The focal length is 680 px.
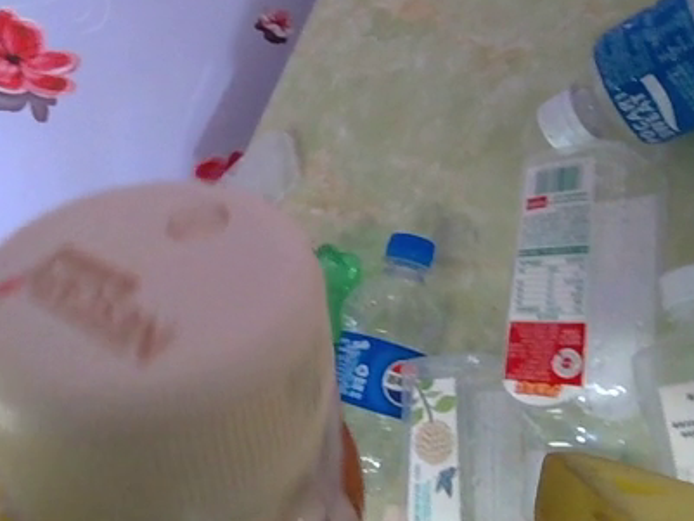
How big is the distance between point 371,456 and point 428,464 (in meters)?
0.109

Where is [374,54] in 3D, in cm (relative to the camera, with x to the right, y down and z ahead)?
(2.3, -17.3, 56.2)

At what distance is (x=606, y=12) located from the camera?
41.3 cm

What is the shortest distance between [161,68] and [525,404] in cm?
51.0

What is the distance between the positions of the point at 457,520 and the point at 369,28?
408 mm

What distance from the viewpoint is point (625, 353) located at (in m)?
0.301

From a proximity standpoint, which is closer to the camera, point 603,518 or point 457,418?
point 603,518

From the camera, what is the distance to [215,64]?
69.5cm

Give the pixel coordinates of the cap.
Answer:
(144, 366)

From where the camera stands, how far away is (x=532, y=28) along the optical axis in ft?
1.474

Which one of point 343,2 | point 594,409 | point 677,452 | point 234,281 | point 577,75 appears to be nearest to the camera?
point 234,281

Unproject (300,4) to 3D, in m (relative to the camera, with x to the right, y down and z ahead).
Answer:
(-0.051, -0.281, 0.724)

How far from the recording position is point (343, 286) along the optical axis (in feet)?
1.534

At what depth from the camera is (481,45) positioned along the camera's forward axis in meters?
0.477

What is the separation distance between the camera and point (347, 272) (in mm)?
471

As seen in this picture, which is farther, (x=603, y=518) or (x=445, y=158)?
(x=445, y=158)

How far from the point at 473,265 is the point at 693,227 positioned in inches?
5.04

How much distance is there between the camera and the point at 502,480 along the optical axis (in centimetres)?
32.9
